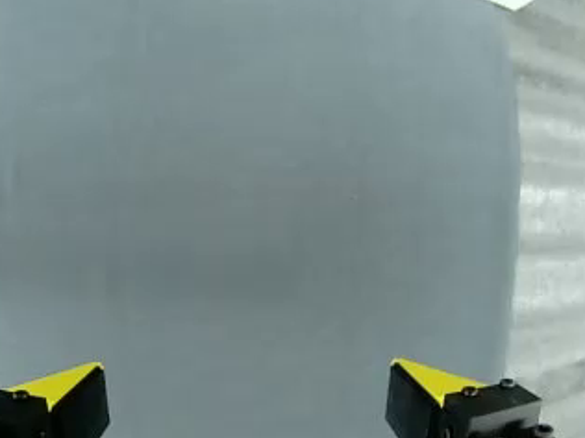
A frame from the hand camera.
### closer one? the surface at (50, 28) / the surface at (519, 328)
surface at (50, 28)

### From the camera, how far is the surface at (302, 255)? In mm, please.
328

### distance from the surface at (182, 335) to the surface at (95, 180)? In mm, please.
154

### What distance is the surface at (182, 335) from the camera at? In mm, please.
314

